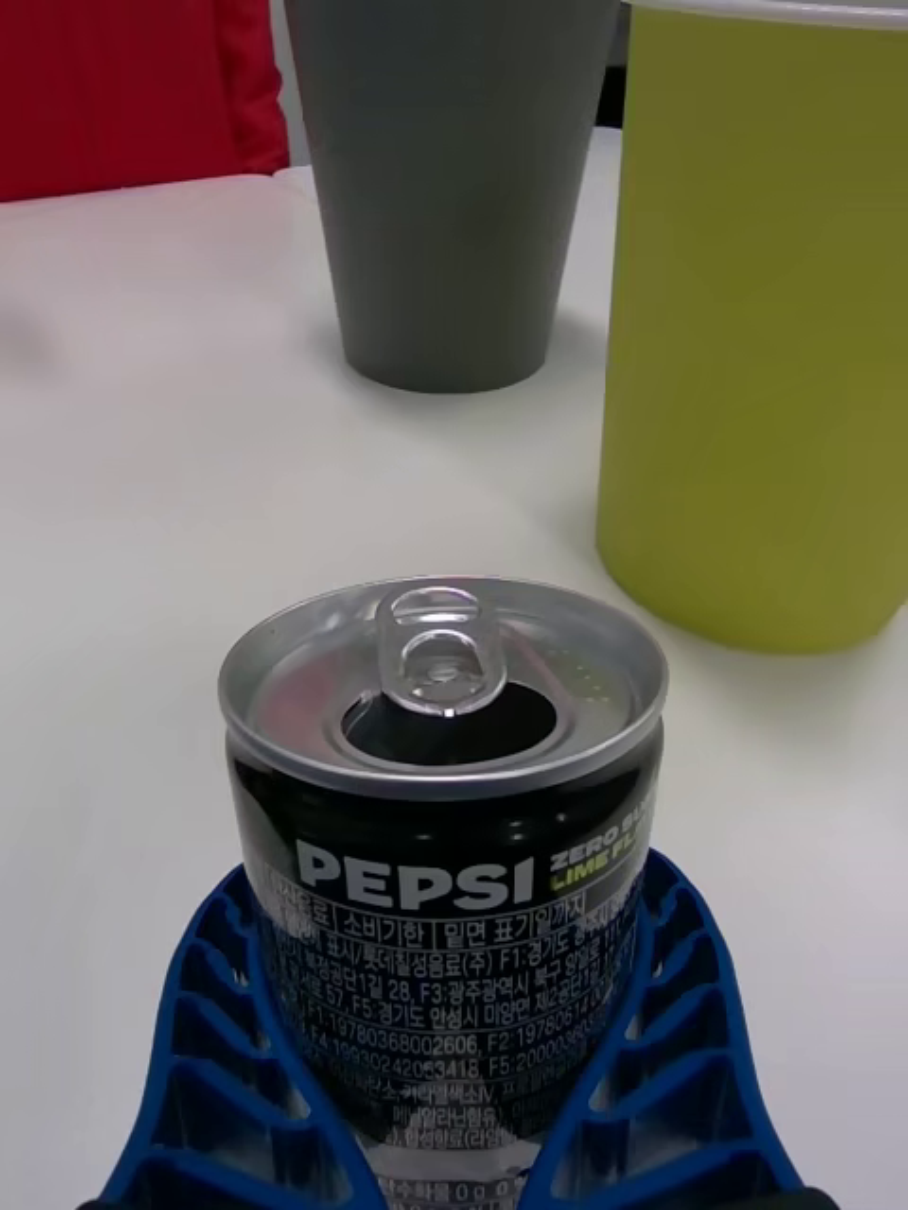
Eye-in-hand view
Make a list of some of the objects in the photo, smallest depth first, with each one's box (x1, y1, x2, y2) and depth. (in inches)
yellow-green cup: [598, 0, 908, 652]; 11.2 in
dark gray cup: [288, 0, 617, 393]; 15.8 in
red chair: [0, 0, 289, 200]; 33.3 in

